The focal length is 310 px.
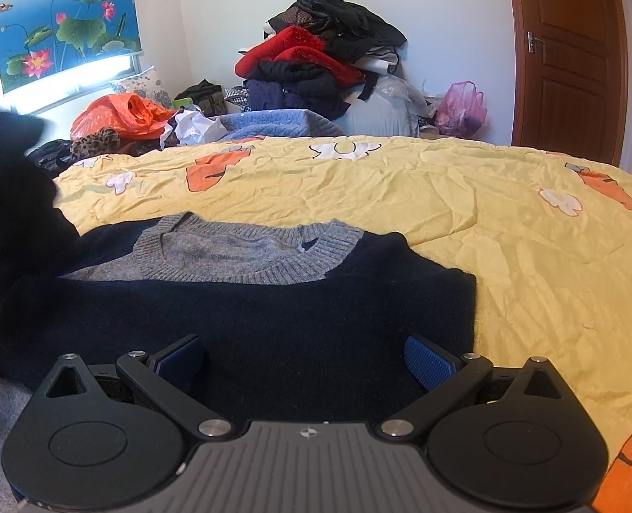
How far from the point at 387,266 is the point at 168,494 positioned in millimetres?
174

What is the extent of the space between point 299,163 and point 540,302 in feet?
1.000

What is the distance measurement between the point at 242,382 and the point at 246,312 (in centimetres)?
4.8

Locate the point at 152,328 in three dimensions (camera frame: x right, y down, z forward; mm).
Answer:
(-82, 36, 137)

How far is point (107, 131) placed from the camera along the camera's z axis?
0.663 m

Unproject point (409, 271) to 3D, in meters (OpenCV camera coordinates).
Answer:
(0.059, 0.009, 0.189)

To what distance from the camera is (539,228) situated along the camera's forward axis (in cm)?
21.6

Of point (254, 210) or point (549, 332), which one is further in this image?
point (254, 210)

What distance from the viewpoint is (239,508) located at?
34 millimetres

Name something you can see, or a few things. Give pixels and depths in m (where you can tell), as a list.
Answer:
- wooden door (569, 69)
- navy sweater (269, 319): 0.154 m
- dark sleeve (34, 244)
- yellow bedsheet (456, 202): 0.262 m
- orange bag (124, 115): 0.717 m

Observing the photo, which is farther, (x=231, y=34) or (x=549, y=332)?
(x=231, y=34)

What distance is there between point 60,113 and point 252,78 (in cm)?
137.3

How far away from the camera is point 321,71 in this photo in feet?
4.366

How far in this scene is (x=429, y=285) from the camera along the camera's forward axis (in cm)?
17.0

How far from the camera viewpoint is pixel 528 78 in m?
1.357

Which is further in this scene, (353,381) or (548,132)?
(548,132)

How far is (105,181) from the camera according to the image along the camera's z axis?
1.423 ft

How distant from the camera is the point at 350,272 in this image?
7.37 inches
